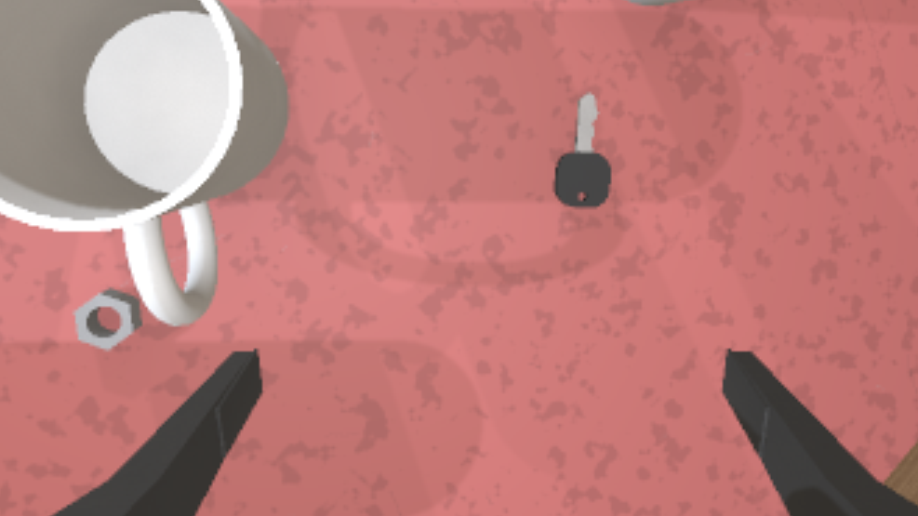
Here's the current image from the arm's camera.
[request] I want to know how far the key is from the camera. Round it.
[reply] 11in
[request] What is the separation between the fingertips and the nut? Round it.
[reply] 8in
[request] what move, relative to the hand itself, reaches point (x=470, y=104)
Round it.
[reply] 0in left, 1in up, 7in forward
[request] How far forward, along the gripper's axis, is the mug @ (x=96, y=96) from the tips of the jaws? Round it.
[reply] 6in
[request] Looking through the wrist camera, do I go up or down to face the mug @ (x=96, y=96) head-on?
[reply] Up
